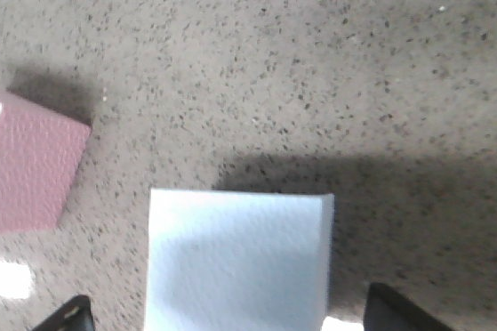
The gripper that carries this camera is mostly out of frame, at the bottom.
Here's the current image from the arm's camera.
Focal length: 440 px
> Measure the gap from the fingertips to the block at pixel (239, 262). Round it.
3 centimetres
